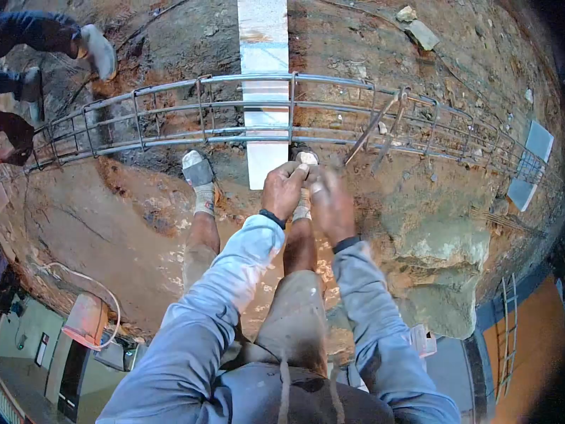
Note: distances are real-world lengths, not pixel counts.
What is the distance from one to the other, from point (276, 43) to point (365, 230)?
0.81m

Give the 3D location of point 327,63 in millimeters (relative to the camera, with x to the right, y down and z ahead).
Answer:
(148, -448, 542)

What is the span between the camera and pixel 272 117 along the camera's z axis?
1.516 ft

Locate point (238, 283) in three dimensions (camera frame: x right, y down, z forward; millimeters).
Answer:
(-64, 108, 310)

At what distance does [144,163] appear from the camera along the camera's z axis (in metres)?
0.73

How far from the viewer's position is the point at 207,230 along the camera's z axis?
25.29 inches

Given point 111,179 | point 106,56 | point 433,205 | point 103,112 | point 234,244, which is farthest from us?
point 433,205

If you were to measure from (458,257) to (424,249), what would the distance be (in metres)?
0.28

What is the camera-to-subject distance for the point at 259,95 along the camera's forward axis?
428 millimetres

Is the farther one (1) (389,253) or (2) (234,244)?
(1) (389,253)

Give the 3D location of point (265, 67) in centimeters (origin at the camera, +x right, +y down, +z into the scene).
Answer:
(-2.9, -30.0, 38.1)

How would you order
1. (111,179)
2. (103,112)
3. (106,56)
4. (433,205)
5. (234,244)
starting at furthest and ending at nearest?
(433,205), (111,179), (103,112), (106,56), (234,244)

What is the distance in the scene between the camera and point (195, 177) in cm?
71.5

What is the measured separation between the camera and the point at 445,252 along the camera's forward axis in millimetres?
835

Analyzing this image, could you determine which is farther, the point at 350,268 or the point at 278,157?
the point at 278,157

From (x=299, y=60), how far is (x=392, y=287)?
4.681 feet

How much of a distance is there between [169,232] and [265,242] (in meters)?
0.83

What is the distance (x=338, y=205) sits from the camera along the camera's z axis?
0.37 m

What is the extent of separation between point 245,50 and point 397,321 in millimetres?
580

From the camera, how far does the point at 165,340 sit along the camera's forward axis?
8.15 inches

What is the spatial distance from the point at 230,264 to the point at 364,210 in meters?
0.72

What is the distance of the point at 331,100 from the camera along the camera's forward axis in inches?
24.17

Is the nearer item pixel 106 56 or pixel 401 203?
pixel 106 56
